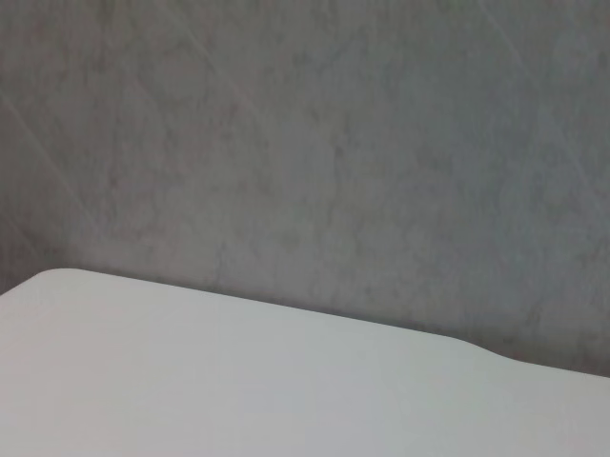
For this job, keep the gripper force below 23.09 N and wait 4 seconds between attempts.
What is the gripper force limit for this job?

The gripper force must stay below 23.09 N.

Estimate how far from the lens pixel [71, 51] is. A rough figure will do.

Approximately 53 centimeters

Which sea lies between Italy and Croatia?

The Adriatic Sea

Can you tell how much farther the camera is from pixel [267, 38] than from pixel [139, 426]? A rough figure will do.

Approximately 15 centimeters

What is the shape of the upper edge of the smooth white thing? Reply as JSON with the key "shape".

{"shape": "mostly straight and sloping down to the right, with a rounded corner on the left and a gentle dip near the right"}

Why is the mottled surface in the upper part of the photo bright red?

The mottled surface isn't bright red; it is grey.

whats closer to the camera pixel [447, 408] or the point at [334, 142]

Pixel [447, 408]

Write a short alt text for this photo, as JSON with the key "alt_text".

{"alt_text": "A smooth white shape in front of a mottled grey surface with faint diagonal lines"}

